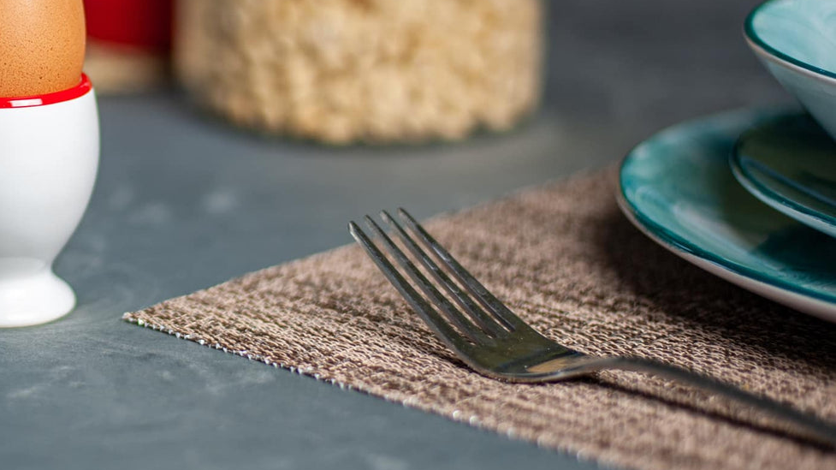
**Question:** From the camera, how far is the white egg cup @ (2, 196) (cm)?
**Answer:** 52.5cm

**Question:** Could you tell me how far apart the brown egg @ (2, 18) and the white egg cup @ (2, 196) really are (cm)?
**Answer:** 4.7cm

